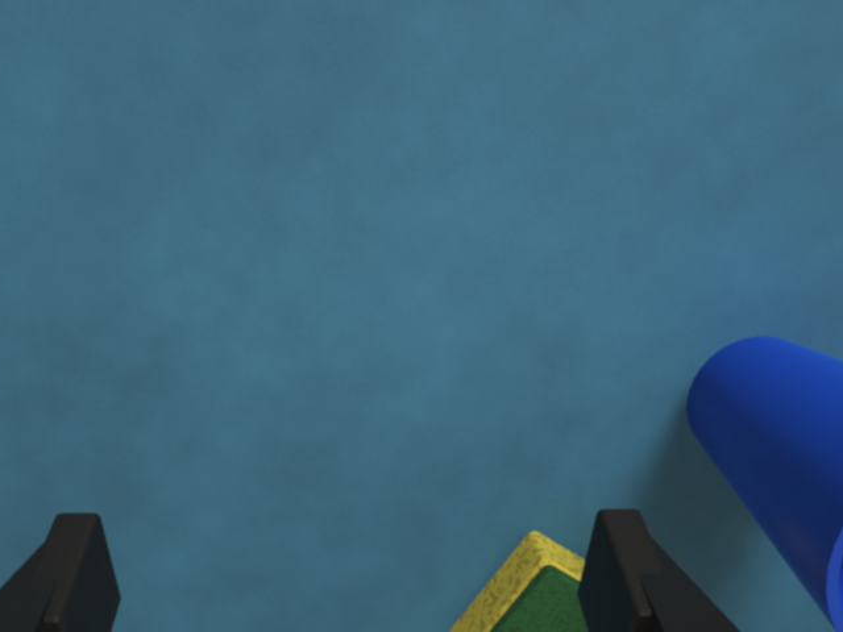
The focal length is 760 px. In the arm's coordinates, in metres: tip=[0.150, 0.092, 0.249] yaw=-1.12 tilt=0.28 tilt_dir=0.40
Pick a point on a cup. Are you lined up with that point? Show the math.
Cup: at (825, 473)
Going straight down, the gripper lands at: (344, 289)
Gap right in the image ~ 0.124 m
Gap up in the image ~ -0.027 m
Image right, in the arm's axes = (cos(yaw), sin(yaw)) = (cos(-1.12), sin(-1.12)) = (0.436, -0.900)
Image up, in the arm's axes = (-sin(yaw), cos(yaw)) = (0.900, 0.436)
Move = gap right * image right + gap up * image up = 0.124 * (0.436, -0.900) + (-0.027) * (0.900, 0.436) = (0.030, -0.123) m
Target = tip + move = (0.150, 0.092) + (0.030, -0.123) = (0.180, -0.031) m
Length of the move = sqrt(0.030**2 + (-0.123)**2) = 0.127 m
Lined up (within 0.02 m)? 0.127 >= 0.02, so no
